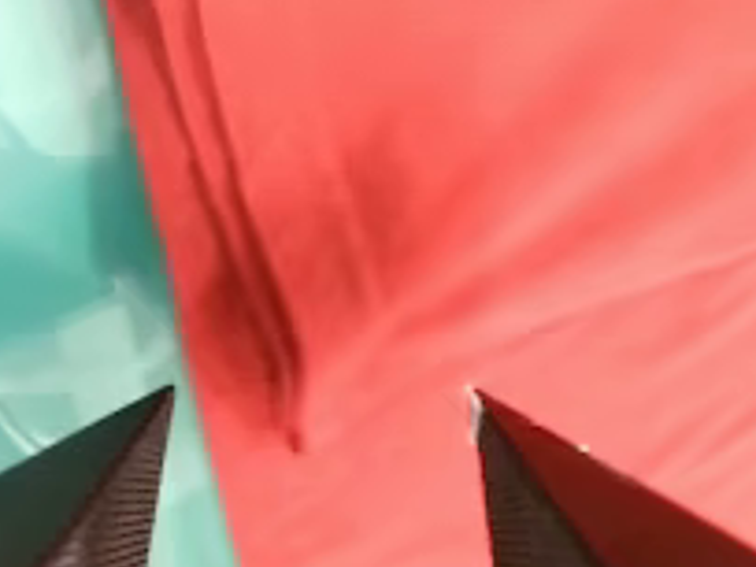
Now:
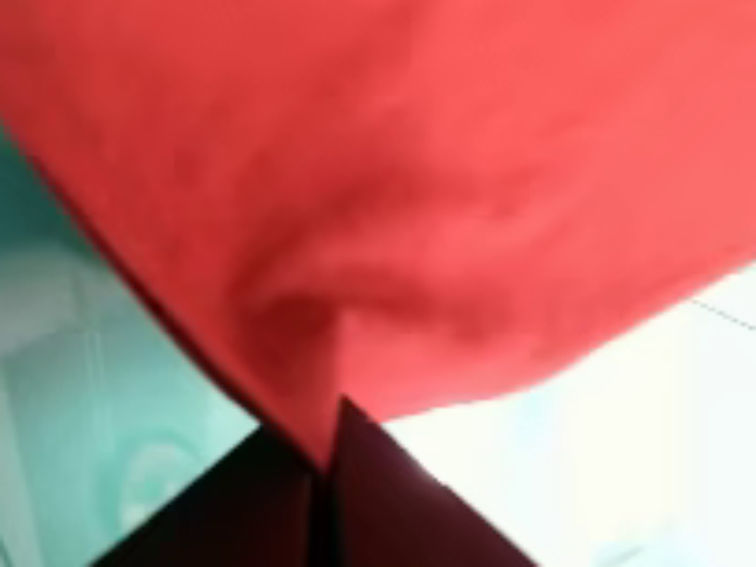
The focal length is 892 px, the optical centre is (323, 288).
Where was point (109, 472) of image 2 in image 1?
out of view
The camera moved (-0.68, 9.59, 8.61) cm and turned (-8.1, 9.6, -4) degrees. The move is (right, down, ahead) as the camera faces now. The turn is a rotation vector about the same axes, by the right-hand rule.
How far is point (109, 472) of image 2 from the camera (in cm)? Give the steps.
Same point in image 1: out of view, so can't triangulate
Depth by eye ≈ 23.5 cm
